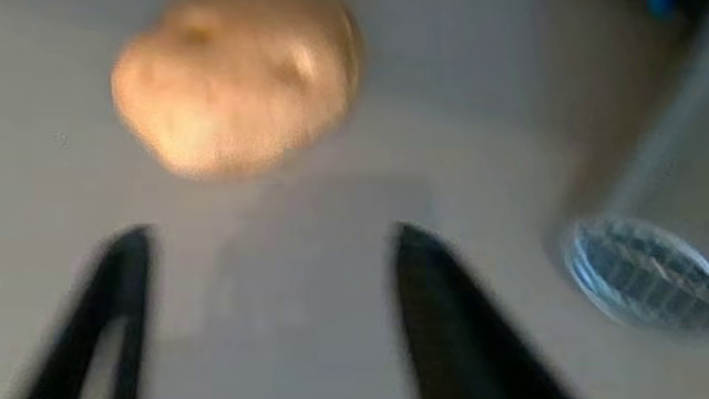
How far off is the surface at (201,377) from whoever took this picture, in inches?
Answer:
~8.7 in.
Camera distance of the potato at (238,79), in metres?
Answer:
~0.244 m.
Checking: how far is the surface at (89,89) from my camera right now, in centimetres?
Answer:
~27.2 cm.
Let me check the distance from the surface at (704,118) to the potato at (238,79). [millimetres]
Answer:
~141 mm.
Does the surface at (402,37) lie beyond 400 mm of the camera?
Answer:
No.
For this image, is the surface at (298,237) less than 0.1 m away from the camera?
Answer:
No.
